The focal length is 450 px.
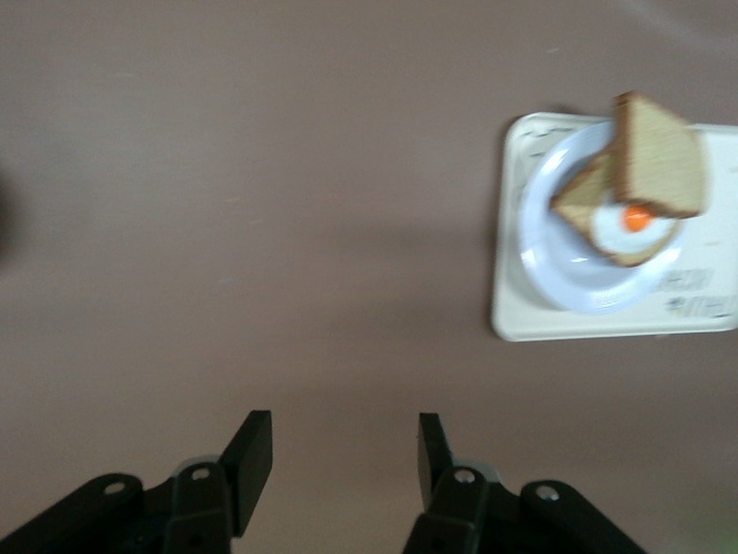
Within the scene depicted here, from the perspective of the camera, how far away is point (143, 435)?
19.16 inches

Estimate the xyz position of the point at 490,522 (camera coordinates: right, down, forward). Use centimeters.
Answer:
(2.8, 5.6, 10.4)

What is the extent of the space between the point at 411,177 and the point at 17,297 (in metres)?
0.417

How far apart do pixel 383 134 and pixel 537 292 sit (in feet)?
0.877

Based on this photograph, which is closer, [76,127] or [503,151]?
[76,127]

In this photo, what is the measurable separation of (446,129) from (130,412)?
1.517 ft

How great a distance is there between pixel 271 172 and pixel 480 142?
234 mm

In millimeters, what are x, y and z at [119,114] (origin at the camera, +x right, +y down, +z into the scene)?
(-243, -161, 426)

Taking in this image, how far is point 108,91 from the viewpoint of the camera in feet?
1.379

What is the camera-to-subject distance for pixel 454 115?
1.615ft

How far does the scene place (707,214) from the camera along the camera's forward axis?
58.2 centimetres

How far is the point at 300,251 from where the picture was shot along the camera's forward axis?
0.485 metres

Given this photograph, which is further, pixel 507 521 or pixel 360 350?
pixel 360 350

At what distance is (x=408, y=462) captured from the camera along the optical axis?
1.839 ft

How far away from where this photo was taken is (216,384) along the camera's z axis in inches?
19.40

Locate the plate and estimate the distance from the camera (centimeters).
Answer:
(555, 260), 54.8 centimeters

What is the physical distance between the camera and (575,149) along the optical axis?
1.678 feet

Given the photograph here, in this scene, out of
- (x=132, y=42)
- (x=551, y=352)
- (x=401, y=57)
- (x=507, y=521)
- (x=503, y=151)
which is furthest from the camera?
(x=551, y=352)
